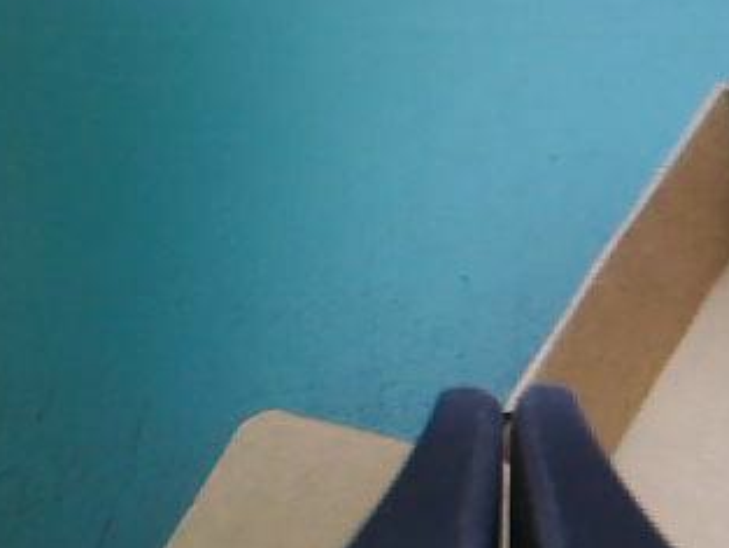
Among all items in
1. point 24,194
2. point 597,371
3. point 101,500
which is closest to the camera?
point 597,371

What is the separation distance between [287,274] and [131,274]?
7.9 centimetres

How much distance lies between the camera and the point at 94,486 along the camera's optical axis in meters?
0.549

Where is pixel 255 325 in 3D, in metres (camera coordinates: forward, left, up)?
(0.578, 0.053, -0.025)

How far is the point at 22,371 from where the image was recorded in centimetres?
58.1

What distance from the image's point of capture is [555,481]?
0.098 meters

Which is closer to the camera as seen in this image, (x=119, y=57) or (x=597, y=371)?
(x=597, y=371)

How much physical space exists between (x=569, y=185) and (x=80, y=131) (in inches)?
10.60

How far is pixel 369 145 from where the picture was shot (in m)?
0.622

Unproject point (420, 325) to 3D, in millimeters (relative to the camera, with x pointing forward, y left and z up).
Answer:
(567, -27, -25)

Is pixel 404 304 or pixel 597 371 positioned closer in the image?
pixel 597 371

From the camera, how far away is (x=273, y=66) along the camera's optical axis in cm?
65.6

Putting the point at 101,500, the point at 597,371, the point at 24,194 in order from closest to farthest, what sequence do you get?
1. the point at 597,371
2. the point at 101,500
3. the point at 24,194

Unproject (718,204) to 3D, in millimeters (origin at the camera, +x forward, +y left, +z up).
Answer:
(496, -156, 30)

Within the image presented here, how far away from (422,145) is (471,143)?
0.026m

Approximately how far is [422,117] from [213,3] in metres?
0.154

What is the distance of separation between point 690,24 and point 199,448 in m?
0.351

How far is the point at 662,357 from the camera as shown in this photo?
1.694 ft

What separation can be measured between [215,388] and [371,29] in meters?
0.230

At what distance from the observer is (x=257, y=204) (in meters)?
0.612

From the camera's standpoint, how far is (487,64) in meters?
0.639

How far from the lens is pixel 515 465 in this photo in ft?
0.345
